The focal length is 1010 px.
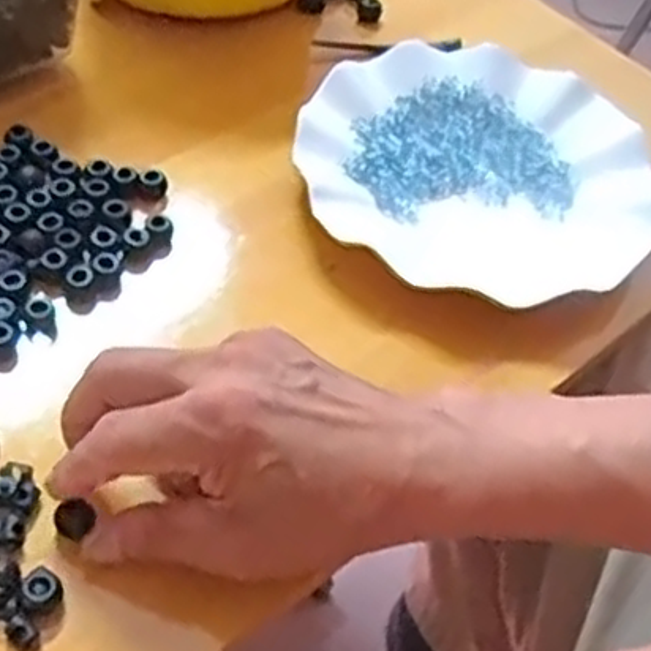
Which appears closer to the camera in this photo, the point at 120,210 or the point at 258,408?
the point at 258,408

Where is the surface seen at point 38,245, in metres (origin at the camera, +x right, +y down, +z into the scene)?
(-0.131, -0.037, 0.458)

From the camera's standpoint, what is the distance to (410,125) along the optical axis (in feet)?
1.780

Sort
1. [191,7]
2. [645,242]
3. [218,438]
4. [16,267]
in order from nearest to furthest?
[218,438] < [16,267] < [645,242] < [191,7]

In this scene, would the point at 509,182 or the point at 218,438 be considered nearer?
the point at 218,438

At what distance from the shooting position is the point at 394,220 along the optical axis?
0.508 meters

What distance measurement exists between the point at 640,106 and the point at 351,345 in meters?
0.279

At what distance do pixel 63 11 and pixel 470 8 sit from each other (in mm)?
295

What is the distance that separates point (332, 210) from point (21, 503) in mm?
201

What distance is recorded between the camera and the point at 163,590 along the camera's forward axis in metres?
0.374

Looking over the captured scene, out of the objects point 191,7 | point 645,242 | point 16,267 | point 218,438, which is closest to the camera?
point 218,438

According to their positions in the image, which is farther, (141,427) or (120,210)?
(120,210)

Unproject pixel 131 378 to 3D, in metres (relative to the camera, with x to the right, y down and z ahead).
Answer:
(-0.069, 0.019, 0.358)

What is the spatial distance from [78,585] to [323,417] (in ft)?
0.370

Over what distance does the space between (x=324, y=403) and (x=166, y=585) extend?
92mm

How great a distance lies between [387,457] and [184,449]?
0.234 ft

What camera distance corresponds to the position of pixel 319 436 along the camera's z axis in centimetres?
34.5

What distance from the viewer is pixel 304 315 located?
47.7cm

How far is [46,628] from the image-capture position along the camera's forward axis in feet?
1.194

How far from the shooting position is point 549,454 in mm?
357

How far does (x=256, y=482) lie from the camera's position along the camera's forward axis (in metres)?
0.337

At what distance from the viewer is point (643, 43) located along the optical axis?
5.524 feet

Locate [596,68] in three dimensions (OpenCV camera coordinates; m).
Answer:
(0.170, -0.162, 0.643)
